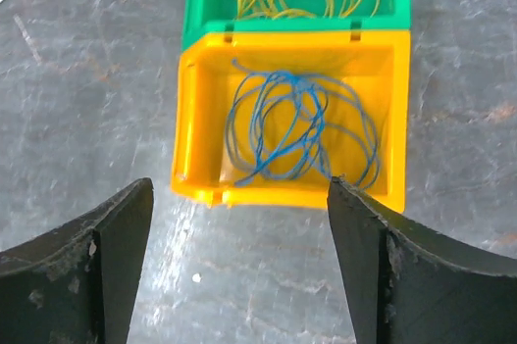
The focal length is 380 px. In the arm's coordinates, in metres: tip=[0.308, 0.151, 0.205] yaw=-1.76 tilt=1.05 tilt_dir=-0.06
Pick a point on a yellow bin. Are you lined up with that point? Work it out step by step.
Yellow bin: at (369, 60)
Going straight down, the gripper lands at: (277, 192)
Gap right in the image ~ 0.067 m
Gap up in the image ~ 0.096 m
Image right, in the arm's axes = (cos(yaw), sin(yaw)) = (cos(-1.76), sin(-1.76)) = (-0.188, -0.982)
Image up, in the arm's axes = (-sin(yaw), cos(yaw)) = (0.982, -0.188)
Move = gap right * image right + gap up * image up = 0.067 * (-0.188, -0.982) + 0.096 * (0.982, -0.188) = (0.082, -0.084) m
Target = tip + move = (0.308, 0.151) + (0.082, -0.084) = (0.390, 0.067) m
Length of the move = sqrt(0.082**2 + (-0.084)**2) = 0.117 m
Lined up (within 0.02 m)? 0.117 >= 0.02, so no
